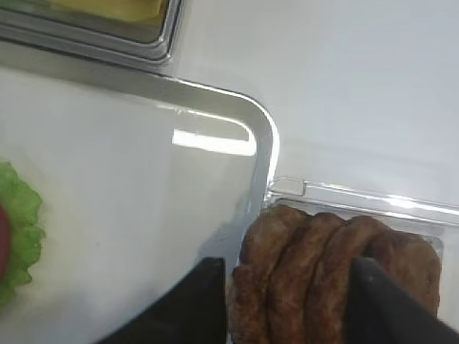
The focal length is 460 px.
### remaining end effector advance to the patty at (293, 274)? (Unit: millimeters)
That'd be 96 millimeters.

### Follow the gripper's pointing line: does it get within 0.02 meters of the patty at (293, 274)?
no

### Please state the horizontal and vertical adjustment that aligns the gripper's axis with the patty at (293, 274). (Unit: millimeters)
Go 2 millimeters to the right and 52 millimeters down.

